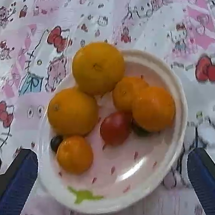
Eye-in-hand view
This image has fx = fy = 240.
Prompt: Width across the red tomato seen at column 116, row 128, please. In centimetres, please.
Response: 3.4 centimetres.

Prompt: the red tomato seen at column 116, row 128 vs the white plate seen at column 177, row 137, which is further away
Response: The red tomato.

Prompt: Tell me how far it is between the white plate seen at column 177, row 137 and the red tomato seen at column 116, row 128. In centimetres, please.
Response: 6.8 centimetres.

